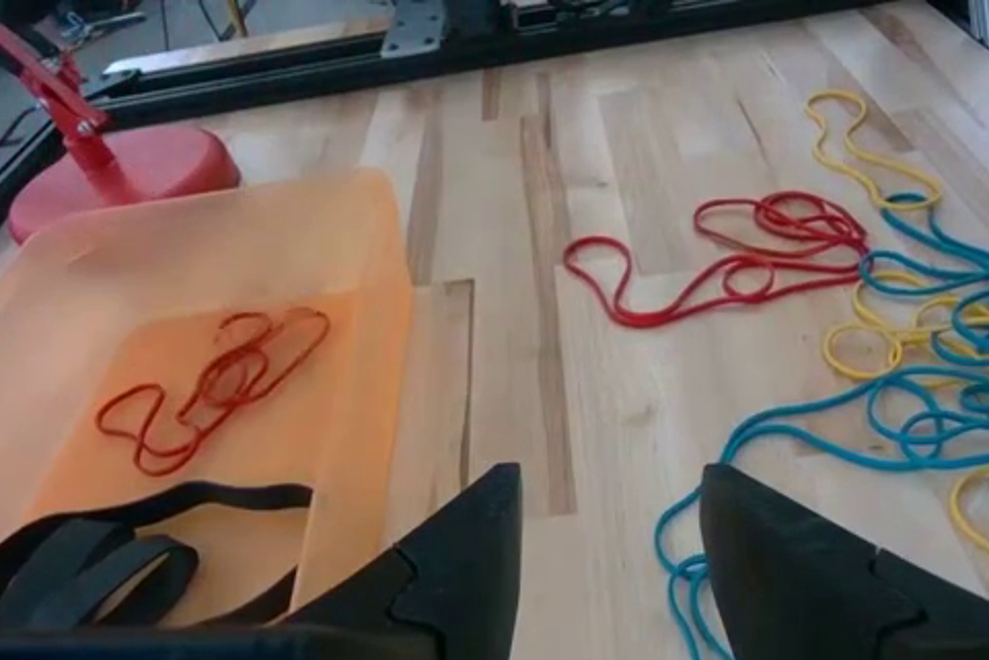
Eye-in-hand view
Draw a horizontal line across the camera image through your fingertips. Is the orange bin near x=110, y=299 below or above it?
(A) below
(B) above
(B) above
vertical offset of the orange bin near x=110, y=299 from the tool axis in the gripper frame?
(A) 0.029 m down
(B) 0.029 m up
(A) 0.029 m down
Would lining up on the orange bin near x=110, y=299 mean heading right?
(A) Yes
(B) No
(B) No
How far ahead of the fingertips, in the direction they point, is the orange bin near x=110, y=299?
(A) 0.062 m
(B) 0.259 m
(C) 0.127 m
(B) 0.259 m
